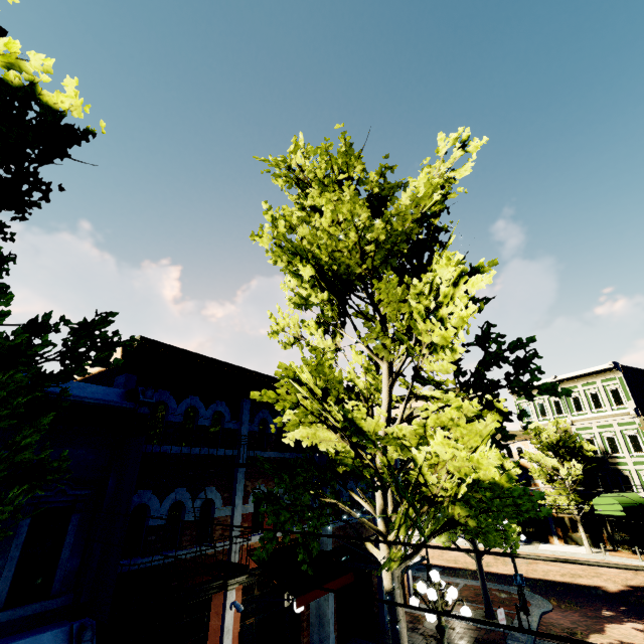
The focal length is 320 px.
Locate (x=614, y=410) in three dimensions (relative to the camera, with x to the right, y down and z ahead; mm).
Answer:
(25362, 7639, 27938)

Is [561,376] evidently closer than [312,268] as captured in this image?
No

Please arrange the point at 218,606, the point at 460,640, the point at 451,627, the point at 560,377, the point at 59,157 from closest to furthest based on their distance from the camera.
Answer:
the point at 59,157 < the point at 218,606 < the point at 460,640 < the point at 451,627 < the point at 560,377

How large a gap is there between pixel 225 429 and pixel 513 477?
806cm

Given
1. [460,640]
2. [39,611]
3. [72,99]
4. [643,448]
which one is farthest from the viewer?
[643,448]

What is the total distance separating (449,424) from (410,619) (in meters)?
13.8

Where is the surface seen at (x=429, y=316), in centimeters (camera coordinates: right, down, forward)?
(262, -14, 786)

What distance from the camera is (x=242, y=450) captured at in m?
10.6

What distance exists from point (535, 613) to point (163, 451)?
1841cm

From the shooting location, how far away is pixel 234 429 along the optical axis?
424 inches

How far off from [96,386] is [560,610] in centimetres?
2239

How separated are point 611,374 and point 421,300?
3154cm

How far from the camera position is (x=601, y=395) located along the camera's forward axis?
29.0 meters

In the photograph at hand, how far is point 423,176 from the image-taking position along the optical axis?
1109 cm

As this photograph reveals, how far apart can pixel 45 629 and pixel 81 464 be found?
8.17 feet

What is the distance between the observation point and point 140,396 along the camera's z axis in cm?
680

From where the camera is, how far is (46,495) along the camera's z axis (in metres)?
5.81

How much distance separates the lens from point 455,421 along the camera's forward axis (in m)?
6.71

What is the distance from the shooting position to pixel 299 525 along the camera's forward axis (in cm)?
852

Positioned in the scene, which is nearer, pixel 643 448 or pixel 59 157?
pixel 59 157

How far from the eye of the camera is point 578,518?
26.3 m

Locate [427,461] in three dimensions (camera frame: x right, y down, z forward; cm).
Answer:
(232, 307, 710)

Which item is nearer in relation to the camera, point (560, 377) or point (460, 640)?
point (460, 640)
